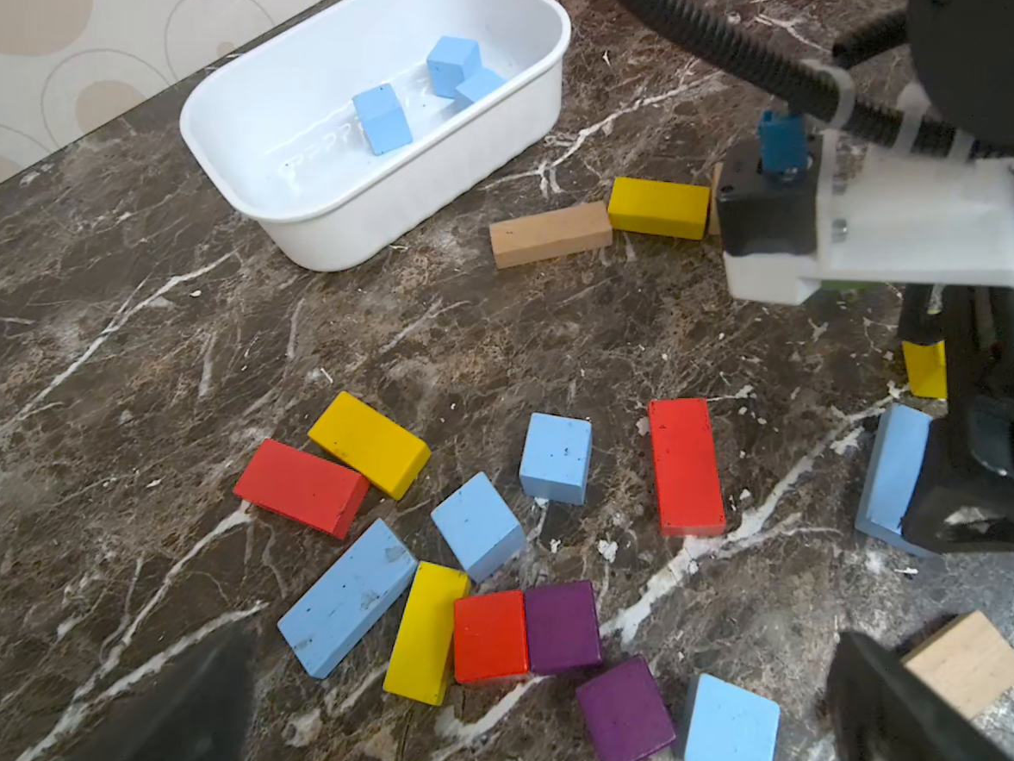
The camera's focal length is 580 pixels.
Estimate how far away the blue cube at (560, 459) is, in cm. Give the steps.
Actual size ≈ 3.0 cm
Edge pixels: (524, 453), (588, 464)
Apparent size = √((588 − 524)² + (464 − 453)²) = 65 px
Depth = focal length × actual size ÷ apparent size = 580 × 3.0 ÷ 65 = 26.8 cm
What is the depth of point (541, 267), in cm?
36.4
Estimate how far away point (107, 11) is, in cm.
48.0
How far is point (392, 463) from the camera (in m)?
0.29
